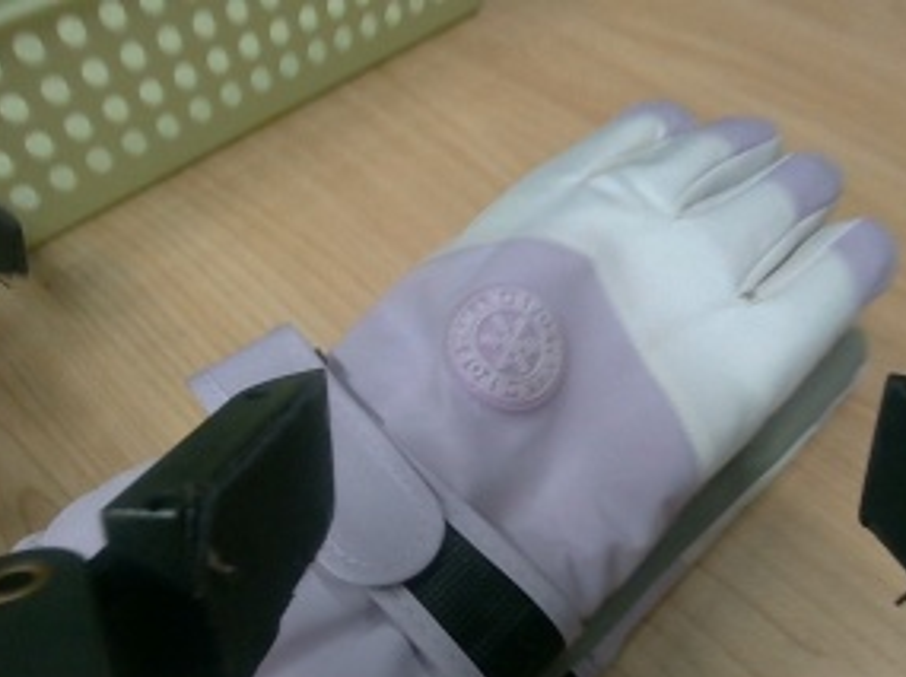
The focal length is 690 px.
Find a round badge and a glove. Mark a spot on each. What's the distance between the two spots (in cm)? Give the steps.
Round badge: pixel (503, 341), depth ≈ 15.6 cm
Glove: pixel (583, 357), depth ≈ 16.3 cm
Difference in the image plane ≈ 1.9 cm
Depth difference = 16.3 - 15.6 = 0.7 cm
Distance = √(difference in the image plane² + depth difference²) = √(1.9² + 0.7²) = 2.0 cm
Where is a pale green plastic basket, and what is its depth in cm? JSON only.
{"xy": [42, 103], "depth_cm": 24.3}
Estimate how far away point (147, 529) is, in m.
0.06
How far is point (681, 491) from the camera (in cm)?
15.4
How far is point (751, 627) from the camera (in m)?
0.19
